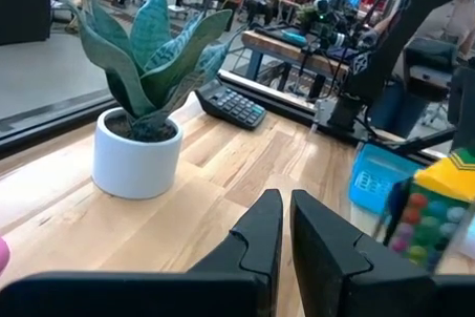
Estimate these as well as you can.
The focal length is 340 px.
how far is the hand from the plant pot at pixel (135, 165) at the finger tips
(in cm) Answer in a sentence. The Euclidean distance from the gripper fingertips to the plant pot at pixel (135, 165) is 30.2 cm.
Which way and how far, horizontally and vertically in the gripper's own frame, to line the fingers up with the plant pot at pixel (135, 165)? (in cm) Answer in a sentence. To center the plant pot at pixel (135, 165) on the tool axis, the gripper moves 14.8 cm to the left and 9.0 cm down.
